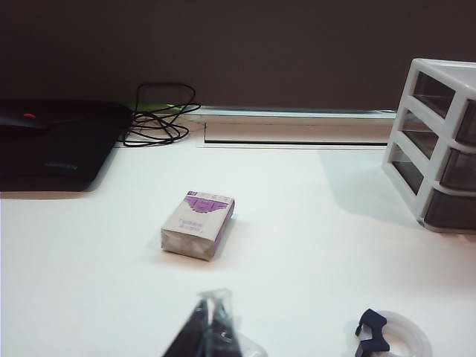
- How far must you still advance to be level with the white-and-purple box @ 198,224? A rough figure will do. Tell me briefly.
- Approx. 21 centimetres.
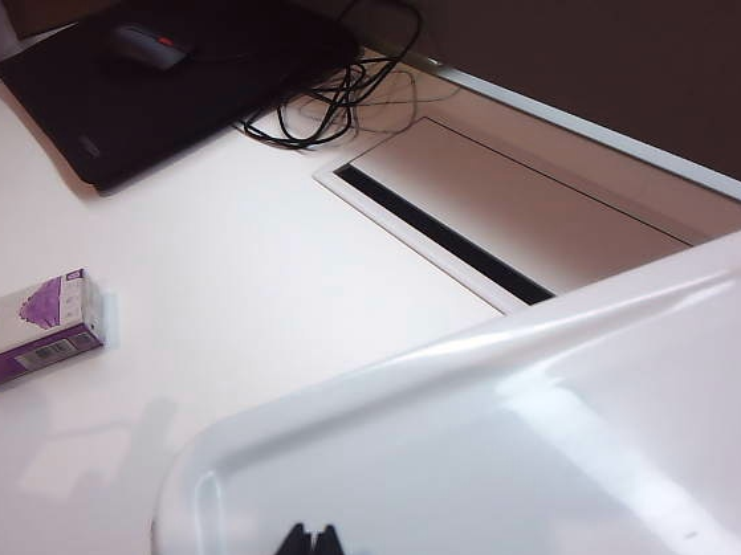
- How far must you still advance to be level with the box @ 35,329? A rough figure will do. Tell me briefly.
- Approx. 23 centimetres.
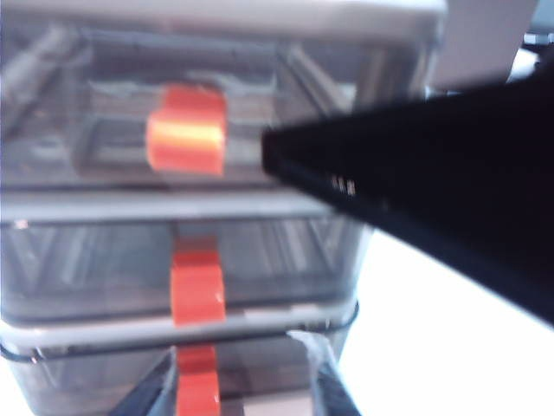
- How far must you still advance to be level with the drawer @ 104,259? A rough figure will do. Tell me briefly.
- Approx. 4 centimetres.
